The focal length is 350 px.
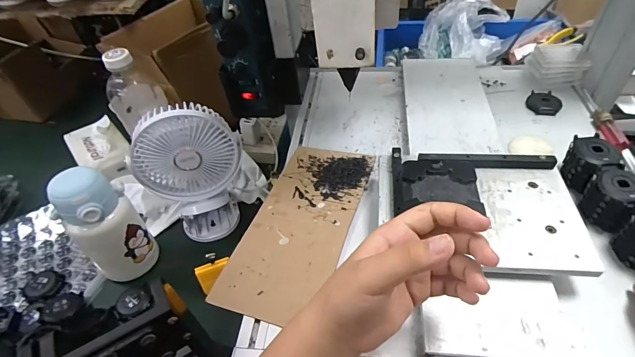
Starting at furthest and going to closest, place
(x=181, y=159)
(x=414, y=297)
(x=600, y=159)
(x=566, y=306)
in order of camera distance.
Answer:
(x=181, y=159) → (x=600, y=159) → (x=566, y=306) → (x=414, y=297)

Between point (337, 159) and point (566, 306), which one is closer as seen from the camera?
point (566, 306)

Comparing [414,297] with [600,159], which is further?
[600,159]

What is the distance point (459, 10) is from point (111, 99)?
2.460ft

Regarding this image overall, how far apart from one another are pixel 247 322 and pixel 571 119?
520 millimetres

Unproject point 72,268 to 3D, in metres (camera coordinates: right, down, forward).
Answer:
(-0.387, 0.143, 0.570)

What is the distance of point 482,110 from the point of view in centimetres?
49.7

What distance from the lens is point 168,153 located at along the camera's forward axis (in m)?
0.540

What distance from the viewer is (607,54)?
0.508m

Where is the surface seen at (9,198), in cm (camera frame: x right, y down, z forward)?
(-56.4, 3.8, 67.1)

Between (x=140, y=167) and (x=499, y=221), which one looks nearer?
(x=499, y=221)

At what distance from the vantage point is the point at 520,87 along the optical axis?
0.561 meters

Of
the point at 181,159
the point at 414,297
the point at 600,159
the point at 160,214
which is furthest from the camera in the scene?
the point at 160,214

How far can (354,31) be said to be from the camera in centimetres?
31.9

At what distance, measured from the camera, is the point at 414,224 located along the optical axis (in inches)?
9.64

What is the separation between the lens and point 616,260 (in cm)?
33.9

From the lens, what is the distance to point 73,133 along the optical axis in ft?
2.428

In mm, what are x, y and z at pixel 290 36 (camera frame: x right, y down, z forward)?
(-38, -205, 521)

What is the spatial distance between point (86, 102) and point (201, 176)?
0.611m

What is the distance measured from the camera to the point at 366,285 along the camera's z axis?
20.6cm

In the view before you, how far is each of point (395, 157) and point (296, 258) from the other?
0.532ft

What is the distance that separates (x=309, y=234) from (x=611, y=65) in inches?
19.85

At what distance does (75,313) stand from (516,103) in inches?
27.98
